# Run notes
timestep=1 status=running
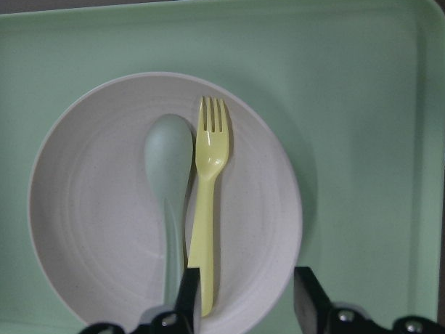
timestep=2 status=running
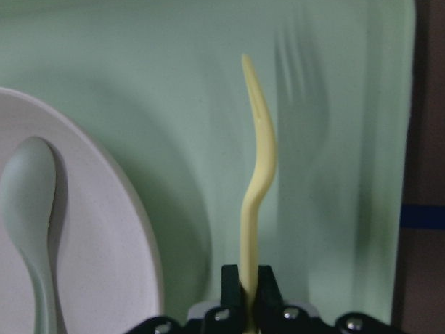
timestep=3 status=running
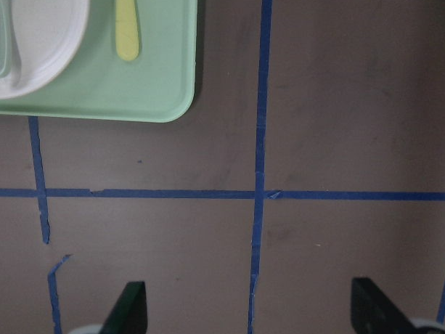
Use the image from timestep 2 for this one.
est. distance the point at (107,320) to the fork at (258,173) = 128 mm
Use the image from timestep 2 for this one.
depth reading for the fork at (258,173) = 145 mm
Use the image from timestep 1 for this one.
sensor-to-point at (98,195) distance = 261 mm
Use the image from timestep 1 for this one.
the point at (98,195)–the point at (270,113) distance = 146 mm
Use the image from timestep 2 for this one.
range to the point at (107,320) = 194 mm
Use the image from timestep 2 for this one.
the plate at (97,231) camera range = 186 mm
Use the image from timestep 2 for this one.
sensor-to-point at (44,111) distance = 163 mm
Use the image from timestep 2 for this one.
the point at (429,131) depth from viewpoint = 134 mm
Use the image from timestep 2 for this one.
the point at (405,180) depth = 139 mm
